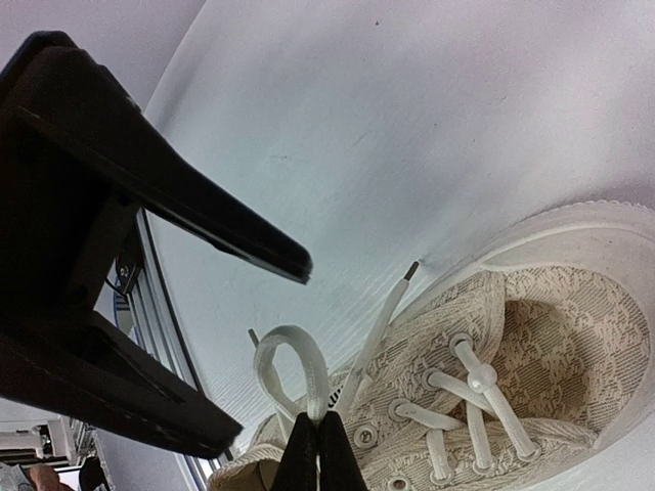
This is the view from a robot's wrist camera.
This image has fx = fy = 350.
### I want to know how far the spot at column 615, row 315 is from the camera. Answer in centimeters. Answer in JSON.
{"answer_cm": 8.0}

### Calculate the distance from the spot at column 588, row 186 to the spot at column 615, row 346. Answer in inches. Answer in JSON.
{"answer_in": 3.1}

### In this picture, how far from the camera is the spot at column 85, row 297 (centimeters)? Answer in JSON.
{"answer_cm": 10.2}

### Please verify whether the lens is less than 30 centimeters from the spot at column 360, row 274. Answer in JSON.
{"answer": true}

